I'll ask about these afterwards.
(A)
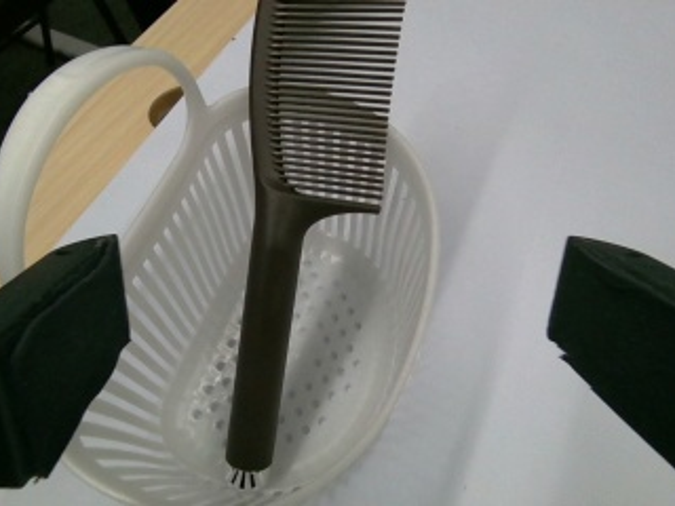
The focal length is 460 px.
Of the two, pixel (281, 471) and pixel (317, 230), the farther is pixel (317, 230).
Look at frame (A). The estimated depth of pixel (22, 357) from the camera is 0.059m.
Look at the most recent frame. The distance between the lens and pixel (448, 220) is 0.250m.
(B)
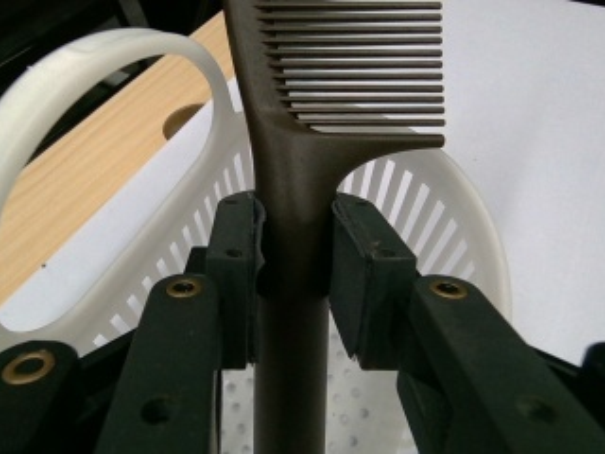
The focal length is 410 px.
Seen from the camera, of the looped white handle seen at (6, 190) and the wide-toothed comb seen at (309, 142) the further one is the wide-toothed comb.
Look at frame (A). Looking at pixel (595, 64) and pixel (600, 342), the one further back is pixel (595, 64).
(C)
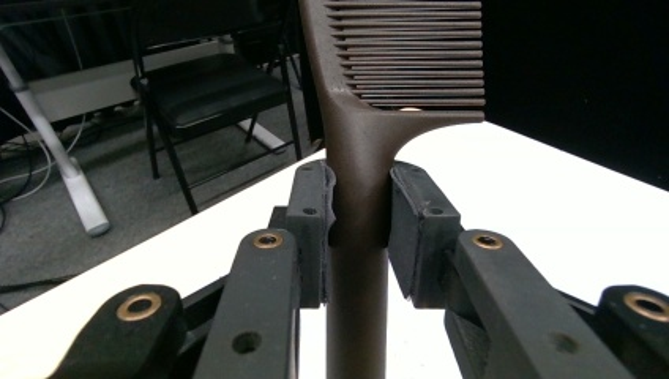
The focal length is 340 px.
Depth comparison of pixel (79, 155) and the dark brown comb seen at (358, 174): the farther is pixel (79, 155).
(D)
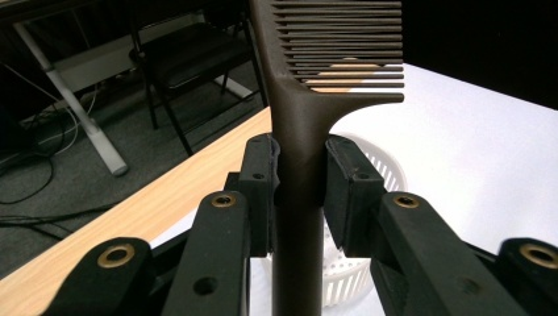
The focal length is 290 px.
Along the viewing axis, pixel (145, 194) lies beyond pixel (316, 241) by 0.281m.
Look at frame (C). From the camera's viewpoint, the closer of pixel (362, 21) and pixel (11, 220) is pixel (362, 21).
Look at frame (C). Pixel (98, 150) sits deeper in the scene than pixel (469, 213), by 1.224m.
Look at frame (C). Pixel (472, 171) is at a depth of 0.384m.
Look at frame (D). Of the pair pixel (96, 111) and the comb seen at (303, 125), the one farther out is pixel (96, 111).
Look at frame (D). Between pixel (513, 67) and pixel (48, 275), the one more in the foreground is pixel (48, 275).
